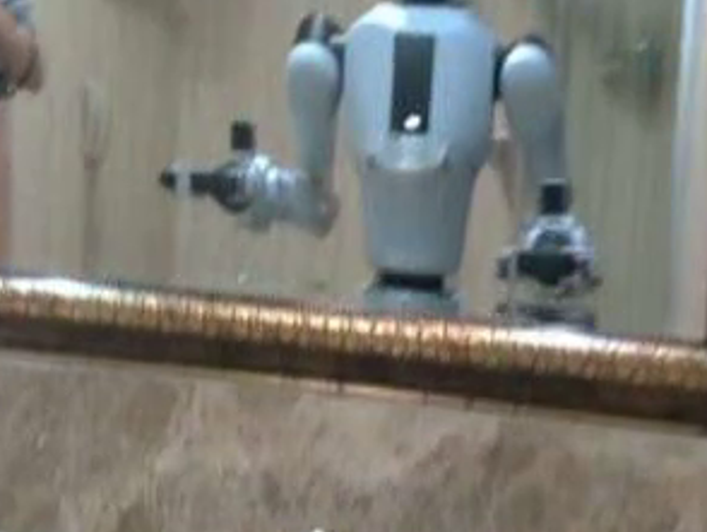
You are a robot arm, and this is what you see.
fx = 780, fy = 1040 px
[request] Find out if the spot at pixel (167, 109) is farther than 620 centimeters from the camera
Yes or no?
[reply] No
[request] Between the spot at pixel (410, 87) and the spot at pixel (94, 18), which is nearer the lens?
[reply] The spot at pixel (410, 87)
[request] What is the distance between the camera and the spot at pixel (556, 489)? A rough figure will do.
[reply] 62 centimeters
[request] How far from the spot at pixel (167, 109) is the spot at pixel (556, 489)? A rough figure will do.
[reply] 265 centimeters
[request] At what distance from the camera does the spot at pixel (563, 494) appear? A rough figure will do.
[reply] 62 centimeters
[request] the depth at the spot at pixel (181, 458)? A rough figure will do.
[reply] 70 centimeters
